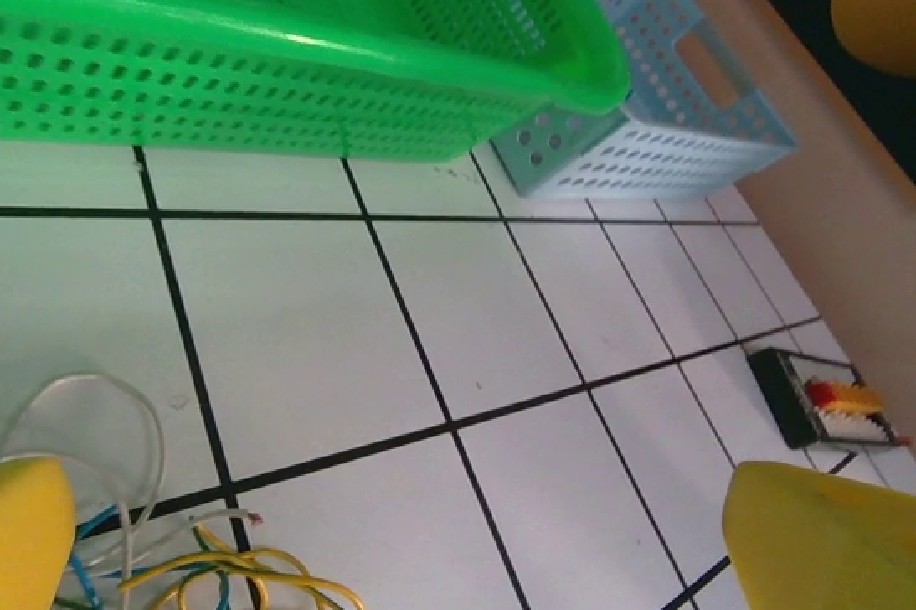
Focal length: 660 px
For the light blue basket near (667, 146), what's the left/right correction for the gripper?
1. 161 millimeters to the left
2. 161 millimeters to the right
2.
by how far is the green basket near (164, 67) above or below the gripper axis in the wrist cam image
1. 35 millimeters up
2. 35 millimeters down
1.
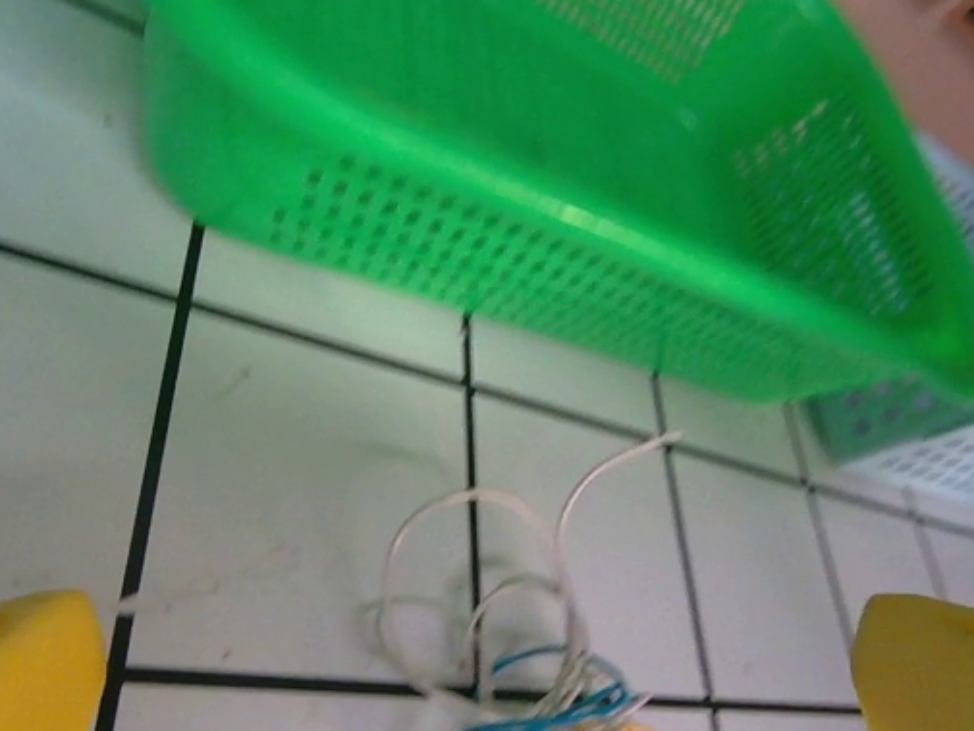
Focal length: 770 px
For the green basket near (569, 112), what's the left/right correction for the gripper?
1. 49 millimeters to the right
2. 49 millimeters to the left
1.
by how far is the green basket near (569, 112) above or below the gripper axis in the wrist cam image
11 millimeters up
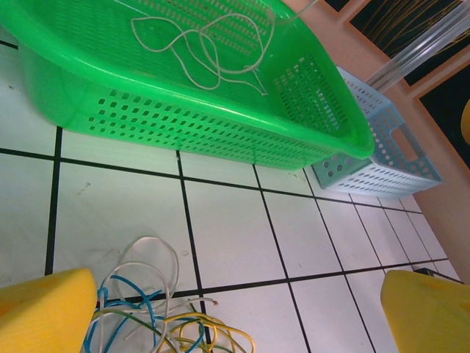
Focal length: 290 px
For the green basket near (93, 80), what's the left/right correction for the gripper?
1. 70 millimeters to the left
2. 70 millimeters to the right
1.
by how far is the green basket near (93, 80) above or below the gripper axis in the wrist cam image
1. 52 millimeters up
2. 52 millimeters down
1.
